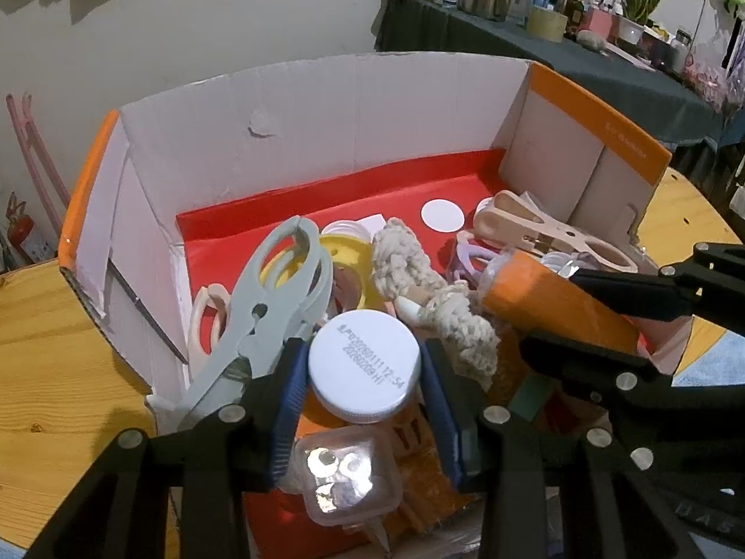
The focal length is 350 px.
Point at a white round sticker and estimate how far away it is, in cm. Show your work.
Position in the image: (442, 216)
Edge pixels: (420, 215), (464, 215)
Size in the image = 464 - 420 = 44 px
True size ~ 3.3 cm
Distance from the camera = focal length * true size / size in the image = 350 * 3.3 / 44 = 26.2 cm
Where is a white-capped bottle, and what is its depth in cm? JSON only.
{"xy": [362, 364], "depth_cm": 11.2}
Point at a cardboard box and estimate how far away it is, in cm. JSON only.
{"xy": [334, 134], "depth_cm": 20.7}
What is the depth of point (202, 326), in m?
0.173
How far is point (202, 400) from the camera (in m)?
0.114
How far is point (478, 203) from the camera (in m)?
0.260
